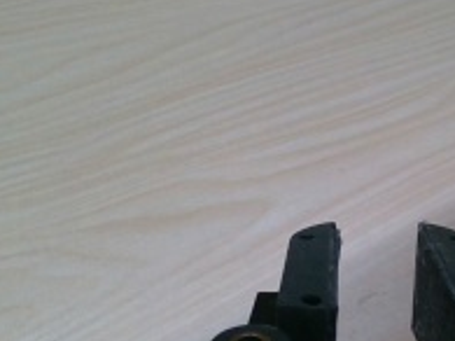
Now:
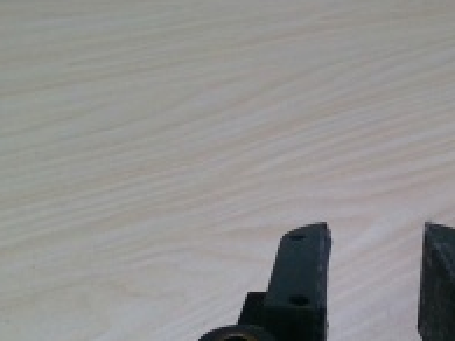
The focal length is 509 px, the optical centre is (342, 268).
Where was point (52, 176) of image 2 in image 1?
out of view
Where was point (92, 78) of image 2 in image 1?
out of view
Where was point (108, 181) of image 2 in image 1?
out of view
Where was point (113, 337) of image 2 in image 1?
out of view
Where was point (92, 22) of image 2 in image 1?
out of view
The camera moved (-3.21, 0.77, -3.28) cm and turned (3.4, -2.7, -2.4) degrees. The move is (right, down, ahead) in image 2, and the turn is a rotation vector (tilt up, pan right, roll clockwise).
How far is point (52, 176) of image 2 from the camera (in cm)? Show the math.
Match in image 1: out of view, so can't triangulate
Depth by eye ≈ 24.0 cm
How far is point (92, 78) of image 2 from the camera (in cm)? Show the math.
Match in image 1: out of view, so can't triangulate
Depth by eye ≈ 29.3 cm
